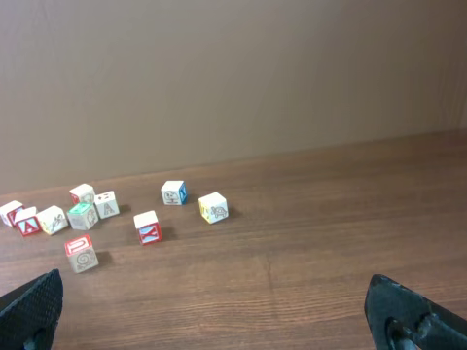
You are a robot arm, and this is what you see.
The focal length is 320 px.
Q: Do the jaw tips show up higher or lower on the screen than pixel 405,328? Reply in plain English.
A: In the 2D image, the jaw tips appear higher than pixel 405,328.
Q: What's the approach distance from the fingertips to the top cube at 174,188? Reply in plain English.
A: Projected onto the approach axis, the distance from the fingertips to the top cube at 174,188 comes to 37.9 cm.
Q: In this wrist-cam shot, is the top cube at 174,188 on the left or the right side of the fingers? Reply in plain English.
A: To center on the top cube at 174,188, the arm must translate left.
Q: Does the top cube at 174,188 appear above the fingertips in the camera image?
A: Yes.
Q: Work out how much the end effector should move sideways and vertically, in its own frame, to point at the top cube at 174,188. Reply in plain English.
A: The alignment correction needed for the top cube at 174,188 in gripper coordinates is 6.5 cm left and 15.9 cm down.
